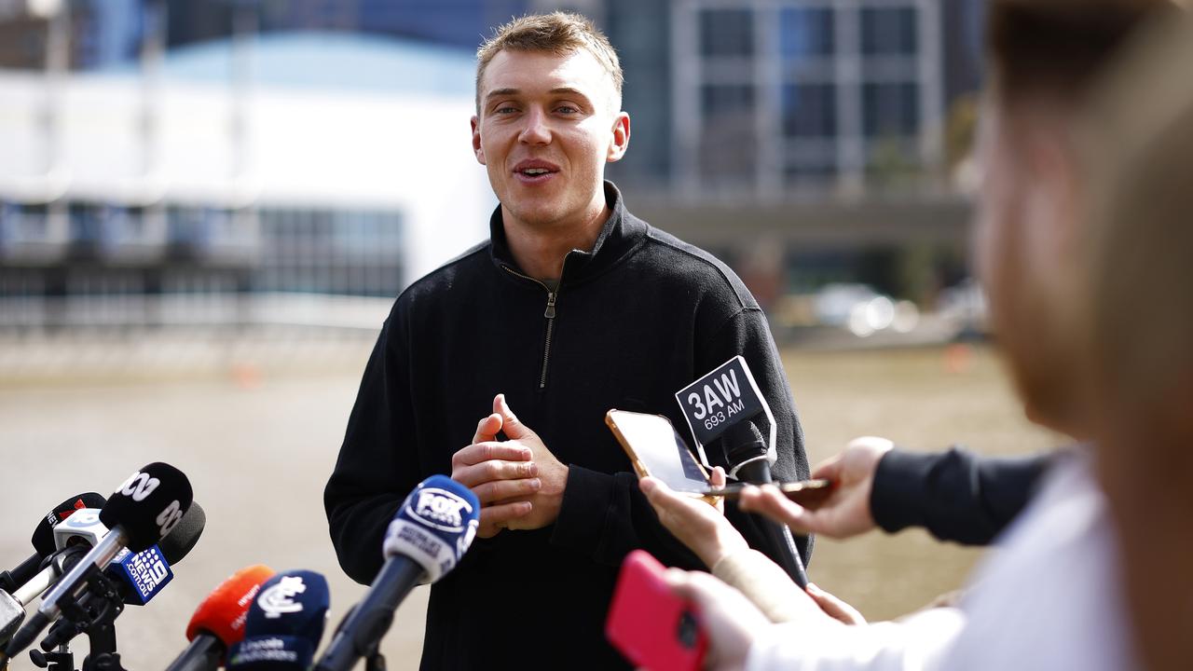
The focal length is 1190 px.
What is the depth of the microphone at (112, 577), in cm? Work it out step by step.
Edge pixels: (193, 502), (93, 670)
True size parallel to the image plane ≈ 37.1 cm
Apparent size = sqrt((193 - 93)^2 + (670 - 502)^2) = 196 px
Depth = focal length * true size / apparent size = 1190 * 37.1 / 196 = 225.2 cm
